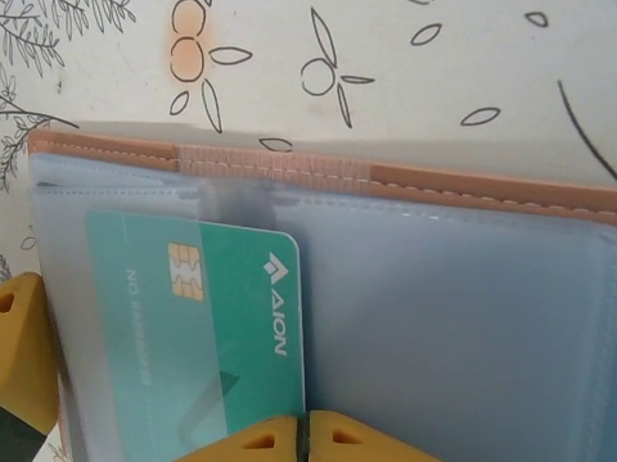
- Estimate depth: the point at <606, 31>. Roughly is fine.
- The camera is 7 centimetres from the point at <606, 31>.
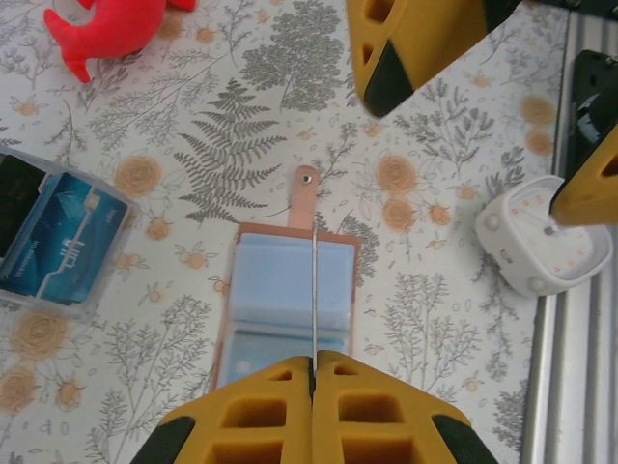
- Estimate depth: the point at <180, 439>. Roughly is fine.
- The camera is 6 centimetres from the point at <180, 439>.
